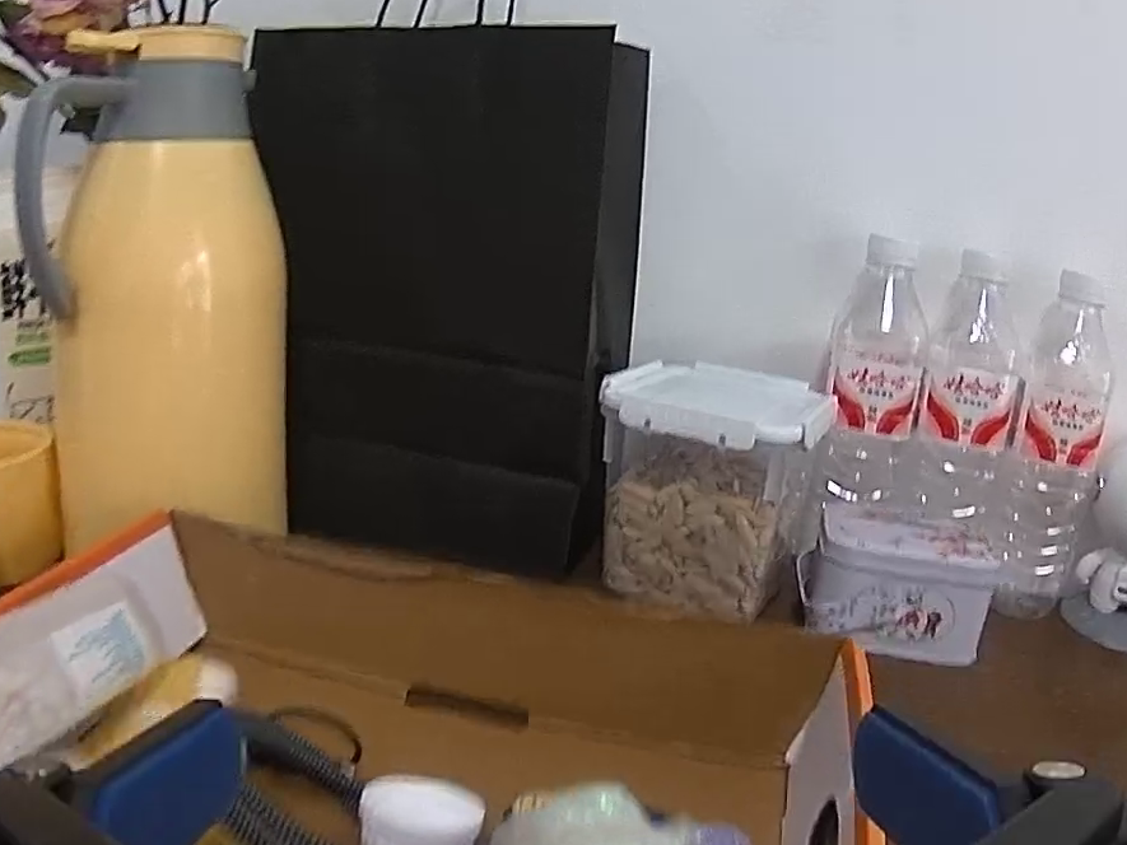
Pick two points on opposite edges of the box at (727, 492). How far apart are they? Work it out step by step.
Real size ≈ 12.2 cm
Endpoints: (607, 470), (812, 508)
Apparent size = √((812 - 607)² + (508 - 470)²) = 208 px
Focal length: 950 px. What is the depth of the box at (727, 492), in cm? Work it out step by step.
Distance from the camera = focal length · real size / apparent size = 950 · 12.2 / 208 = 55.7 cm
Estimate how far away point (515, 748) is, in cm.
40.2
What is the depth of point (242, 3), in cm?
64.3
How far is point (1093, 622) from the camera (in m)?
0.55
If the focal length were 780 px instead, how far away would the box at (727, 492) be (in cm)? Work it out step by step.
Distance from the camera = focal length · real size / apparent size = 780 · 12.2 / 208 = 45.8 cm
